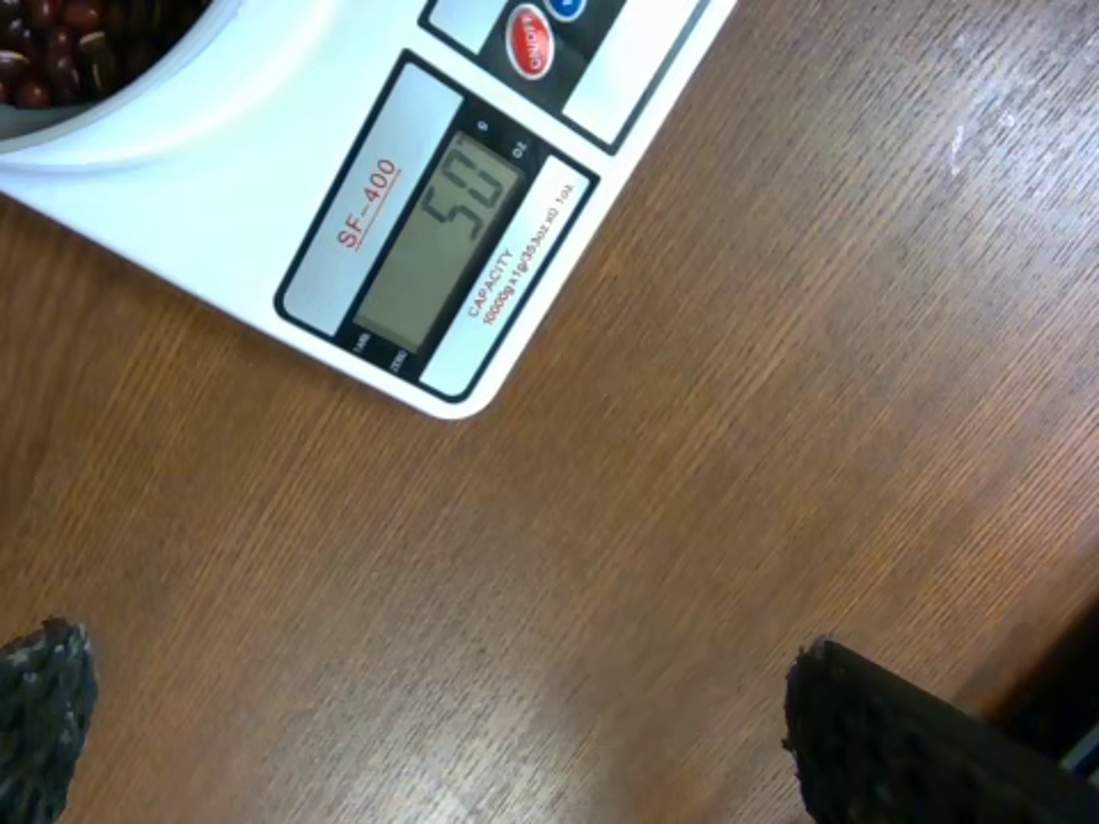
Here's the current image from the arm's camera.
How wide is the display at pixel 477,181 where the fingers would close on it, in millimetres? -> about 18 mm
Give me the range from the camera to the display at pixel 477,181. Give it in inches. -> about 7.0 in
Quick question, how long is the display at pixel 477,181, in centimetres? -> about 5.1 cm
